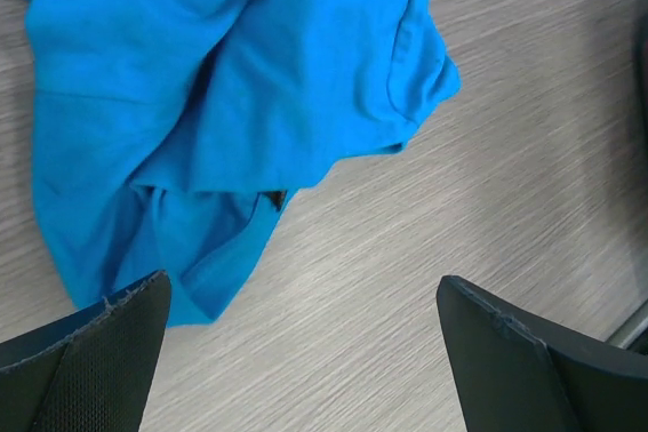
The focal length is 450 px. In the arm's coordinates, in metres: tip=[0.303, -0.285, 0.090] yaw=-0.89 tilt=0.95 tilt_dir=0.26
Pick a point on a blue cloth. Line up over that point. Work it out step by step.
Blue cloth: at (208, 79)
Where the gripper would land: (241, 263)
Error right in the picture ≈ -0.018 m
Error up in the picture ≈ 0.076 m
Picture right, in the arm's axes = (cos(yaw), sin(yaw)) = (cos(-0.89), sin(-0.89)) = (0.629, -0.777)
Picture up, in the arm's axes = (-sin(yaw), cos(yaw)) = (0.777, 0.629)
Move = error right × picture right + error up × picture up = -0.018 × (0.629, -0.777) + 0.076 × (0.777, 0.629) = (0.048, 0.062) m
Target = tip + move = (0.303, -0.285) + (0.048, 0.062) = (0.351, -0.223) m
Distance to move = √(0.048² + 0.062²) = 0.078 m
Lined up to begin with (within 0.02 m)? 0.078 ≥ 0.02, so no
